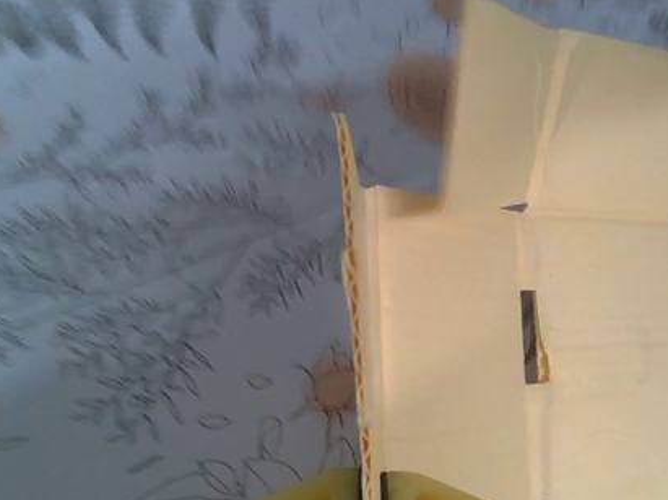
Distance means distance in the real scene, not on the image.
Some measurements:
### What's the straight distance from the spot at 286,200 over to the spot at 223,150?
27mm.

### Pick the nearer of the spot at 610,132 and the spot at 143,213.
The spot at 610,132.

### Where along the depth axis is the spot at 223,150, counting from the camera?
207mm.

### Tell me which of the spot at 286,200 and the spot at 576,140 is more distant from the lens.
The spot at 286,200.

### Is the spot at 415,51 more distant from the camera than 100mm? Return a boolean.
True

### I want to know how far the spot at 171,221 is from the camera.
190mm.

